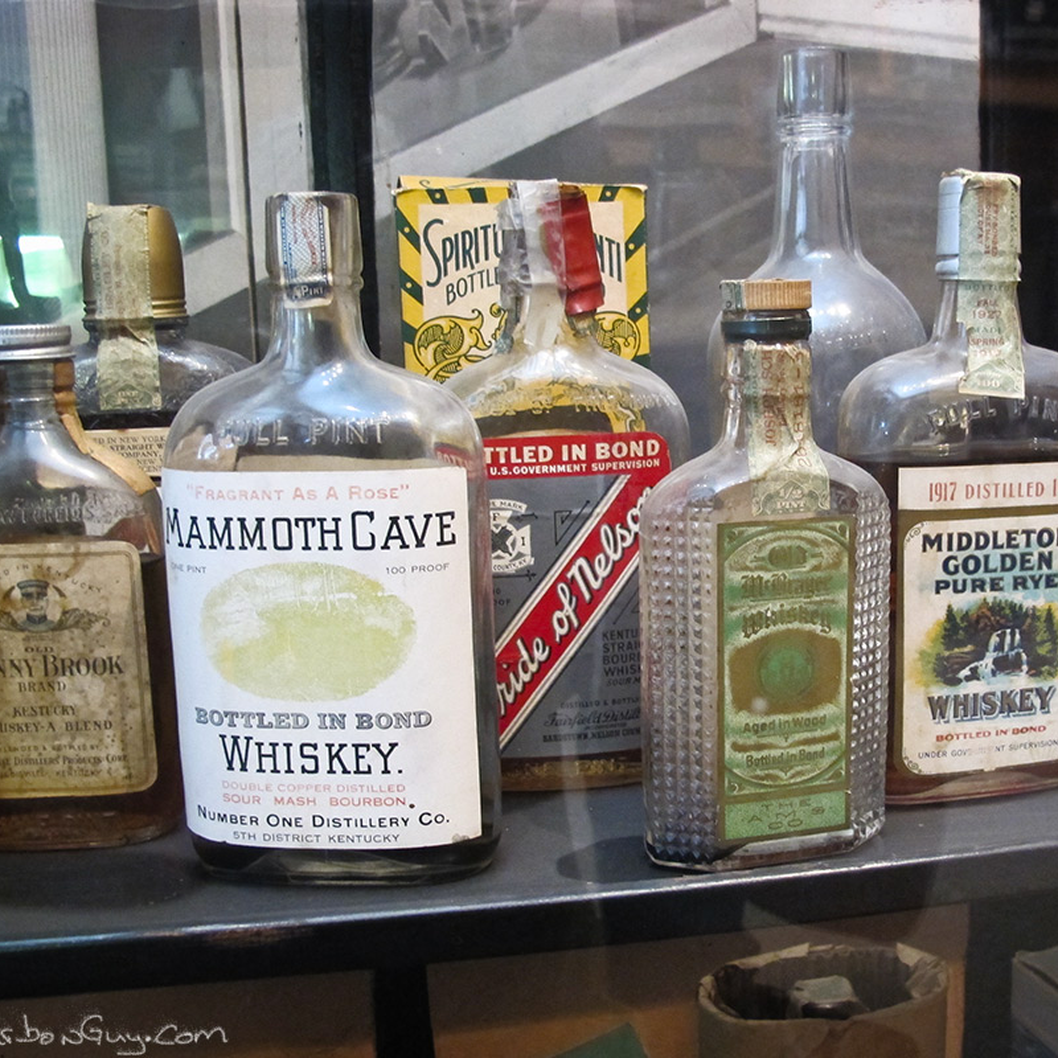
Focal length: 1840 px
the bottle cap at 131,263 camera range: 58.0 centimeters
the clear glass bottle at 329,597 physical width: 9.0 centimeters
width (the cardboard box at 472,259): 8.3 centimeters
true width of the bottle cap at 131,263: 3.2 centimeters
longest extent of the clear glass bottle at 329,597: 19.7 centimeters
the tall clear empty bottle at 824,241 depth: 64.6 centimeters
